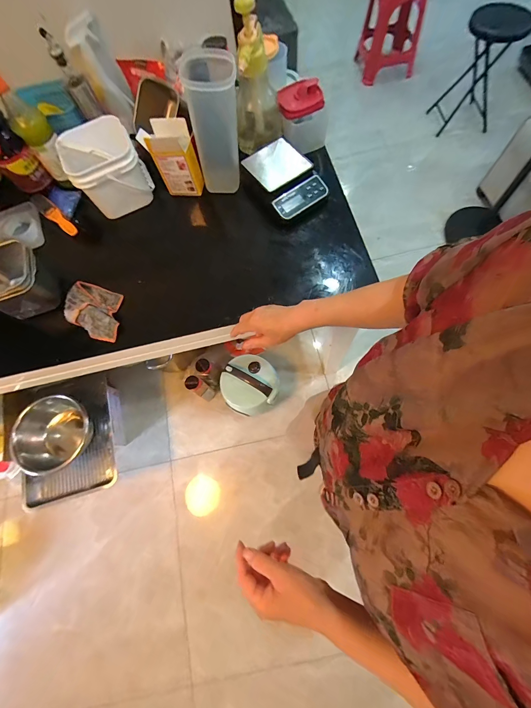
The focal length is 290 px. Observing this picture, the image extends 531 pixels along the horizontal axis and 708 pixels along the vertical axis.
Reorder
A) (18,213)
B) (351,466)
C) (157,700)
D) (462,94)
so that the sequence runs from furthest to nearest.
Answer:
(462,94)
(157,700)
(18,213)
(351,466)

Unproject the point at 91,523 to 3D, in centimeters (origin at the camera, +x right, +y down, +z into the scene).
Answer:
(-76.1, 74.1, 125.0)

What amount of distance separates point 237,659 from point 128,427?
3.340 ft

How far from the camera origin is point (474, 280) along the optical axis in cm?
21.7

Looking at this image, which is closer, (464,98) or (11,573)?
(11,573)

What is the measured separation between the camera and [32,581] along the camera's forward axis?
49.36 inches

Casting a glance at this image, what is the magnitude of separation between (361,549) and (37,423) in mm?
1146

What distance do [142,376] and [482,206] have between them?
79.23 inches

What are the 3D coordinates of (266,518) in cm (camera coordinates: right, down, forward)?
(0.3, 70.1, 122.2)

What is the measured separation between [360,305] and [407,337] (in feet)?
0.610

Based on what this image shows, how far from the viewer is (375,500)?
10.72 inches

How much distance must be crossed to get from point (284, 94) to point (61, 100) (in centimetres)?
66.7

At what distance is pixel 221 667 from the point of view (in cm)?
104.6

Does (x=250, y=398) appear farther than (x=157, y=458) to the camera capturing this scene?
No

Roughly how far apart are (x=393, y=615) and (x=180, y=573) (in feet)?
4.066

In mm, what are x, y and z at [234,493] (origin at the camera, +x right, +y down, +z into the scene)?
(-137, 620, 1266)

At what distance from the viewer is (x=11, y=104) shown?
699 millimetres

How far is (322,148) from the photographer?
2.706 feet

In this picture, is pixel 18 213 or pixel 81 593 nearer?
pixel 18 213

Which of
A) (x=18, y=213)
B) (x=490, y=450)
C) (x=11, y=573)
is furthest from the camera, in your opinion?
(x=11, y=573)

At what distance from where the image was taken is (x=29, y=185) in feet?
2.882

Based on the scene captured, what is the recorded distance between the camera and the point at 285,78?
2.820ft

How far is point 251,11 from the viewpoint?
61.2cm
